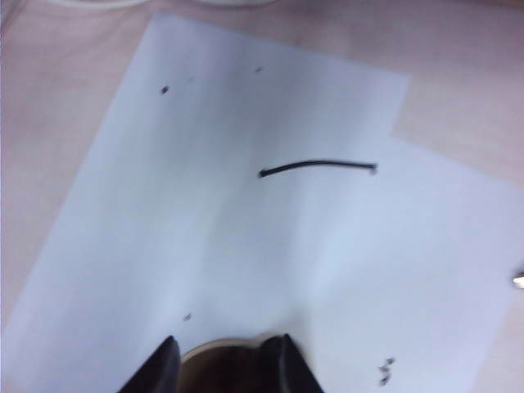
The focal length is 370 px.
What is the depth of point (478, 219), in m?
0.23
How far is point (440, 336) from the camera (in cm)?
22.2
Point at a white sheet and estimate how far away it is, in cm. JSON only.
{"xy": [246, 229], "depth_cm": 25.7}
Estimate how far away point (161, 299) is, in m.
0.26
